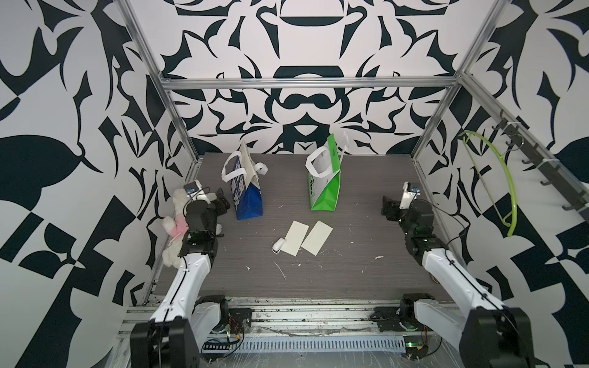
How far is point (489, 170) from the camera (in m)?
0.804
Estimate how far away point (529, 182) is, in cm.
67.1
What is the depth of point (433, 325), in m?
0.575
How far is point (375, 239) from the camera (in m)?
0.931
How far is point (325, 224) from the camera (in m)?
0.978
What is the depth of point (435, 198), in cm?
111.5
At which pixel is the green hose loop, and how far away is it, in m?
(504, 221), 0.710 m
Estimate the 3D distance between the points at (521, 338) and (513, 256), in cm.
41.7
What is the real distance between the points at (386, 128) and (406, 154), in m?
0.235
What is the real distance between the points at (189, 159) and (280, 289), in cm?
83.6
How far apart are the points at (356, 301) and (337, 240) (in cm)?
22.4
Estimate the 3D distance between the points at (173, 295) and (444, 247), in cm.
64.1
